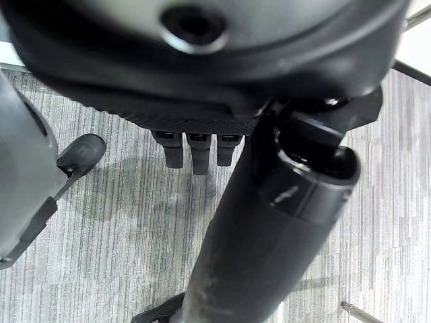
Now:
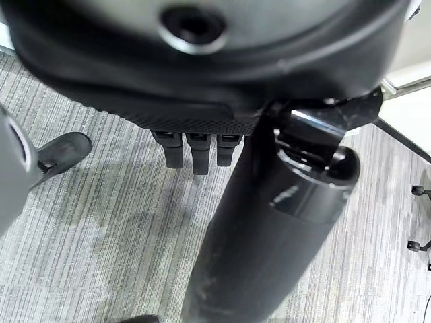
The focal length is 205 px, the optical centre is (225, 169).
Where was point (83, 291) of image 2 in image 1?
[128, 278]
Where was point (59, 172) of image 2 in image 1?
[82, 175]
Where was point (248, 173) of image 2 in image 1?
on the gripper
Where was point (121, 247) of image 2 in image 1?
[154, 234]
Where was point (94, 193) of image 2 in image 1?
[118, 189]
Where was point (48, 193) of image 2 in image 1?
[77, 196]
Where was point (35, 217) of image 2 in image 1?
[71, 219]
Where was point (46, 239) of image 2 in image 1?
[85, 237]
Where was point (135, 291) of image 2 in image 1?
[175, 271]
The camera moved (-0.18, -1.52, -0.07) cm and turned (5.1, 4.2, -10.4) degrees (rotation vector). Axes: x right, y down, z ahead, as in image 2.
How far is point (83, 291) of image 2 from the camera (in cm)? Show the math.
Match in image 1: (128, 278)
Lens distortion: small
With the camera's turn undone = (128, 278) rotated by (-5.1, -4.2, 10.4) degrees = (81, 285)
Parallax in y = 285 - 291 = -6 px, too small to triangulate
Depth by eye ≈ 46.2 cm
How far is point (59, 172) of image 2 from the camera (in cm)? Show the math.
Match in image 1: (82, 175)
Lens distortion: small
With the camera's turn undone = (82, 175) rotated by (-5.1, -4.2, 10.4) degrees = (58, 165)
Parallax in y = 165 - 172 = -7 px, too small to triangulate
Depth by eye ≈ 45.0 cm
